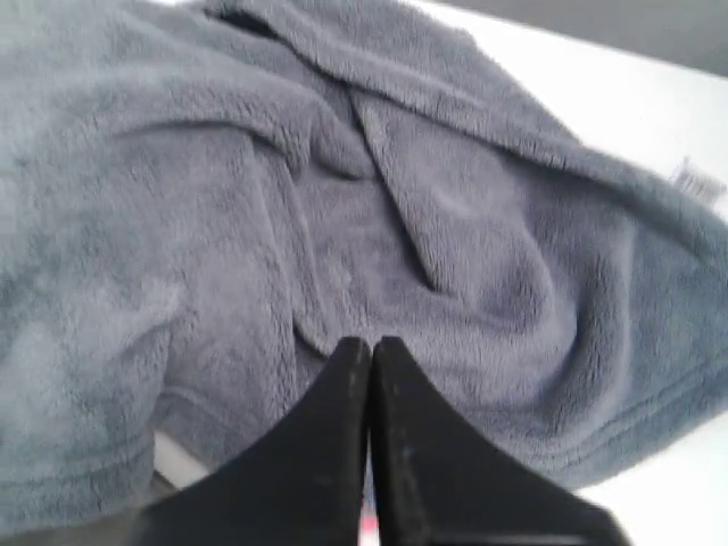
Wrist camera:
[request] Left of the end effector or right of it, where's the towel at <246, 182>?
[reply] Left.
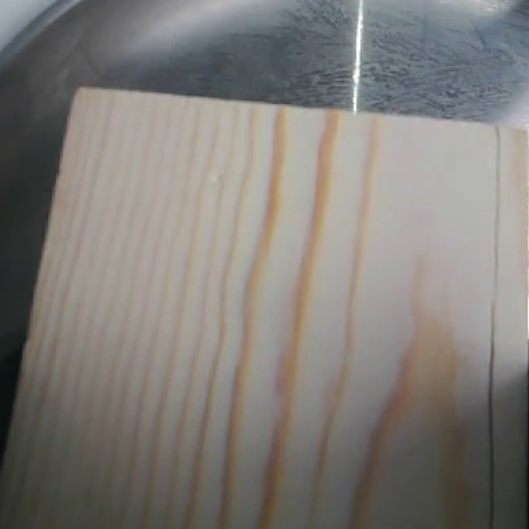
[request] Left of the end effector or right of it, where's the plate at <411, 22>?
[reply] Right.
